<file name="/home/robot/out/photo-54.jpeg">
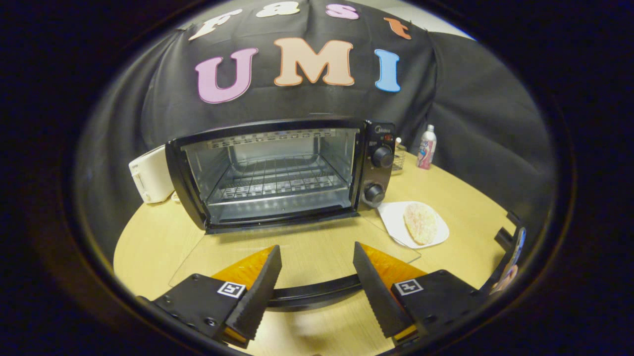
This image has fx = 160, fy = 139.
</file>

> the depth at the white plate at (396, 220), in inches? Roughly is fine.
Around 11 inches.
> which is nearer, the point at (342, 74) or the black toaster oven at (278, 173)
The black toaster oven at (278, 173).
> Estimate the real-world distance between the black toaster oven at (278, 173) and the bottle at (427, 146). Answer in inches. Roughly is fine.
Around 22 inches.
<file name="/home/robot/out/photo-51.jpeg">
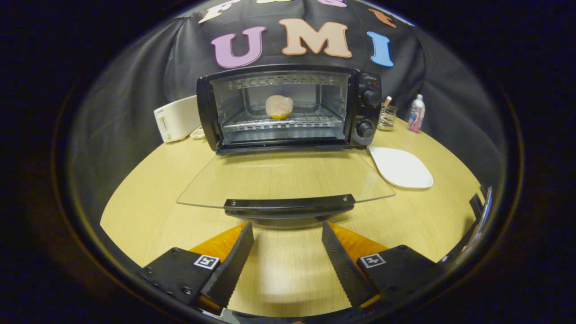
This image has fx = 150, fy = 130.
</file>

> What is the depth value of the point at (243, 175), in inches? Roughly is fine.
Around 10 inches.
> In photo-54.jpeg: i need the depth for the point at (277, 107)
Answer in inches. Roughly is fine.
Around 23 inches.
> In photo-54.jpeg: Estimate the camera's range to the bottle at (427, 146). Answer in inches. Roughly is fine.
Around 20 inches.
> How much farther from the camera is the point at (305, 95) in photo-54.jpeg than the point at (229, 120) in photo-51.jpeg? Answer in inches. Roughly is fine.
12 inches.
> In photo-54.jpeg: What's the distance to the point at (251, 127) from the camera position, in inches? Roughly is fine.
Around 7 inches.
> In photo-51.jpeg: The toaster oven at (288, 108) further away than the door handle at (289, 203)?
Yes.
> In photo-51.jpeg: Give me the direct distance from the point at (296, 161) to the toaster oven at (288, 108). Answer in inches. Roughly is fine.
Around 5 inches.
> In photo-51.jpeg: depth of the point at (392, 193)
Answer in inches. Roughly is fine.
Around 8 inches.
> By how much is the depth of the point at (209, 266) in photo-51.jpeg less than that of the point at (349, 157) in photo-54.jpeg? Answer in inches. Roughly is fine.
8 inches.
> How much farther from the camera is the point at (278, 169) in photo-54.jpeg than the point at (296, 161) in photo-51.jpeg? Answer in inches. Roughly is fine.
5 inches.
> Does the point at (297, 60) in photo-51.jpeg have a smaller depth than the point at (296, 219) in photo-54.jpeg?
No.
